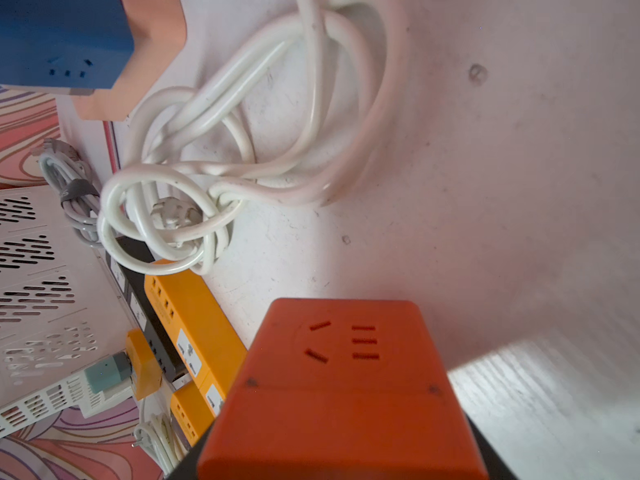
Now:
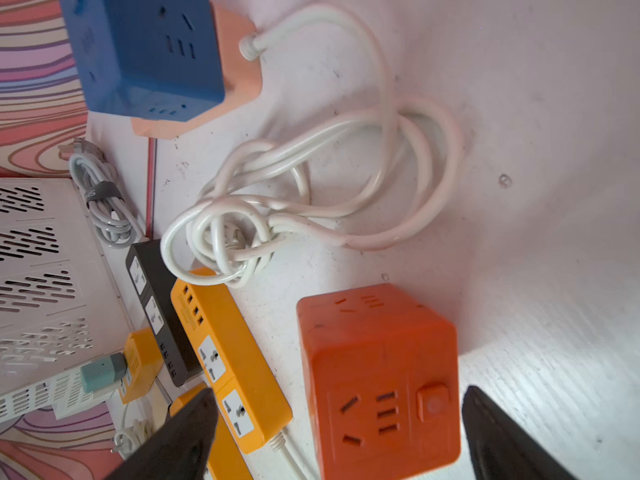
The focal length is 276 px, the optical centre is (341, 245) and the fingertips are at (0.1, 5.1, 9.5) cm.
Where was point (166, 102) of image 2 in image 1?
[62, 58]
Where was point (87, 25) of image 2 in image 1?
out of view
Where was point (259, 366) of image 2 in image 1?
[240, 356]
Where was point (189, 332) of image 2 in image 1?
[166, 327]
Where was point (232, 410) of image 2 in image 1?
[215, 405]
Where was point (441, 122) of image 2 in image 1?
[377, 5]
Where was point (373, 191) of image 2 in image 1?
[313, 129]
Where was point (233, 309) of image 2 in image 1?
[207, 298]
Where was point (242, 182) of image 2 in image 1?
[169, 147]
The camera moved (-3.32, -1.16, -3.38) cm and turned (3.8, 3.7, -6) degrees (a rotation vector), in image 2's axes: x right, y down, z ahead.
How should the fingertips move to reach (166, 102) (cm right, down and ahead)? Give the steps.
Same point in image 1: (62, 58)
Lens distortion: small
With the camera's turn undone = (62, 58) rotated by (-3.8, -3.7, 6) degrees = (59, 43)
Shift in x = 59 - 166 = -107 px
Pixels from centre = 59 - 341 = -282 px
Depth = (focal length * move right - pixels from centre * move ahead) / shift = (276 * (-3.32) - (-282) * (-3.38)) / (-107) = (-916.32 - 953.16) / (-107) = -1869.48 / (-107) = 17.5 cm
Right of the camera ≈ -11.1 cm
Down from the camera ≈ -8.5 cm
Offset = (right, down, depth) - fingertips = (-11.1, -8.5, 17.5) - (0.1, 5.1, 9.5) = (-11.2, -13.6, 8.0) cm
Between the fingers? no
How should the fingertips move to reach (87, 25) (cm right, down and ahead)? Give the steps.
Same point in image 1: out of view, so can't triangulate
Depth by eye ≈ 14.1 cm
Right of the camera ≈ -13.0 cm
Down from the camera ≈ -10.5 cm
Offset = (right, down, depth) - fingertips = (-13.0, -10.5, 14.1) - (0.1, 5.1, 9.5) = (-13.1, -15.6, 4.6) cm
Between the fingers? no
